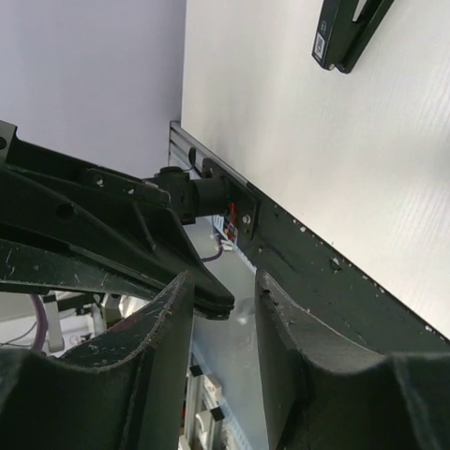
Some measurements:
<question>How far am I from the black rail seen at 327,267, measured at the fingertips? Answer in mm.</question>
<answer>300 mm</answer>
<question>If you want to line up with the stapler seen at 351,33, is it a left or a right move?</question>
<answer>right</answer>
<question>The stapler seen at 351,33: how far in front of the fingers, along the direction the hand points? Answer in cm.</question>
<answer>26.4 cm</answer>
